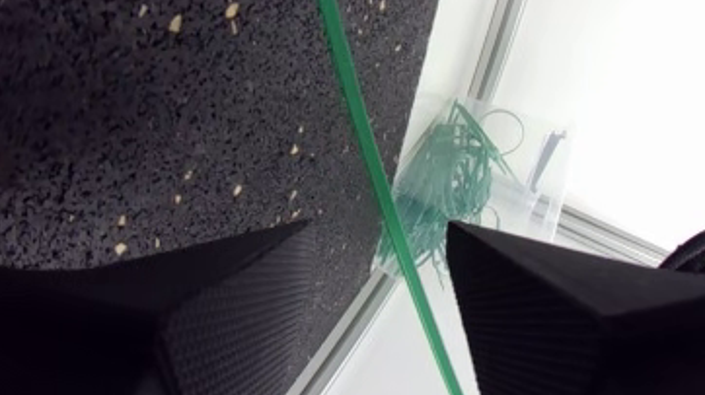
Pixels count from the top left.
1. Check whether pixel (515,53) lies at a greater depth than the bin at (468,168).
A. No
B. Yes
B
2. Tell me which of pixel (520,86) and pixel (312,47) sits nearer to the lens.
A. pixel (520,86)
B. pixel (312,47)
B
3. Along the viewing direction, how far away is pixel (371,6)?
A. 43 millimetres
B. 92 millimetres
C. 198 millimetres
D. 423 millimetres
C
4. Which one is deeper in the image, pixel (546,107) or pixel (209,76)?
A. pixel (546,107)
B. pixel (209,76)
A
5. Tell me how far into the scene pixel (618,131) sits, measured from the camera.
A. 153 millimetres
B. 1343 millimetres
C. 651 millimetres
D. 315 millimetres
C
